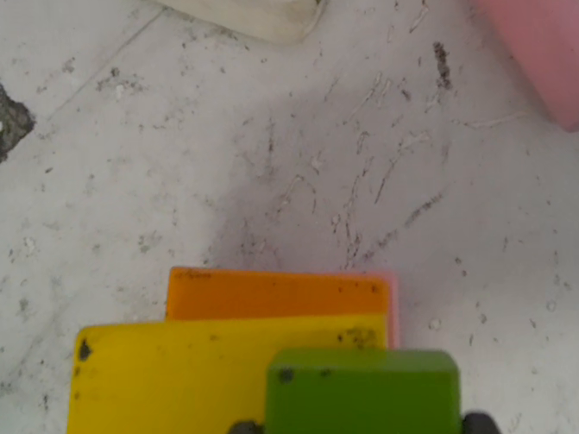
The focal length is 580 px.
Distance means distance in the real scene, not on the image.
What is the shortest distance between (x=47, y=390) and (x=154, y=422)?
0.10 metres

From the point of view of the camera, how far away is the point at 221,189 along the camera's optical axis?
193 millimetres

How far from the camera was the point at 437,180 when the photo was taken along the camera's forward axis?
0.18 meters

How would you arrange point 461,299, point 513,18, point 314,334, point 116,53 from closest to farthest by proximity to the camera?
1. point 314,334
2. point 513,18
3. point 461,299
4. point 116,53

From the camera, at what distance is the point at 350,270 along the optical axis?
0.18m

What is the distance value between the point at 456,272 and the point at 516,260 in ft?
0.06

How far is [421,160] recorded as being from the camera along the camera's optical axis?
7.12 inches

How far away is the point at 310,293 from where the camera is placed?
0.15 metres

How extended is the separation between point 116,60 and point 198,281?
8.6 cm

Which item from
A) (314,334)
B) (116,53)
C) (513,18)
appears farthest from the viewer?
(116,53)

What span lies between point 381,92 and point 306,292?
68 mm

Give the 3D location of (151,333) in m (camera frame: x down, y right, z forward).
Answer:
(0.019, -0.025, 0.117)

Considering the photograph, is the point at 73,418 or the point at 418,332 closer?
the point at 73,418

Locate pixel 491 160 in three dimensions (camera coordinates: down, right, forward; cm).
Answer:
(-1.7, 6.4, 17.7)

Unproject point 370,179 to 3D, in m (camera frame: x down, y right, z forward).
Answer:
(-0.012, 0.027, 0.184)

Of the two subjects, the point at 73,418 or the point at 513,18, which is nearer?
the point at 73,418

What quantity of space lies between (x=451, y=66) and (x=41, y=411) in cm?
16.1

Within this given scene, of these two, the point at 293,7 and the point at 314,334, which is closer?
the point at 314,334

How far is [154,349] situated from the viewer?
116 millimetres

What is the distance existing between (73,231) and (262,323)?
108mm

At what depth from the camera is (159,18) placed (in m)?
0.20

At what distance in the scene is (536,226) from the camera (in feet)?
0.57

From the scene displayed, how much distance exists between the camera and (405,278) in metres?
0.18
